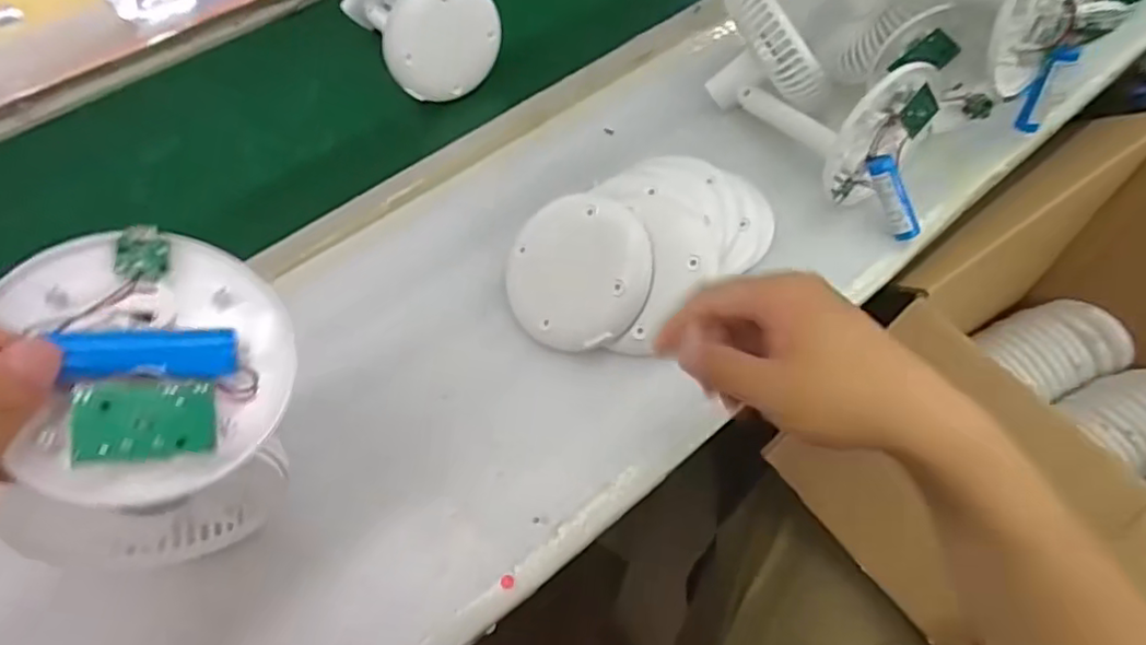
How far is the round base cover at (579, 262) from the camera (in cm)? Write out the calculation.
Opposite edges: (578, 193), (578, 352)
True size ≈ 11.0 cm
Size in the image = 352 − 193 = 159 px
Focal length ≈ 680 px
Distance from the camera = focal length × true size ÷ size in the image = 680 × 11.0 ÷ 159 = 47.0 cm
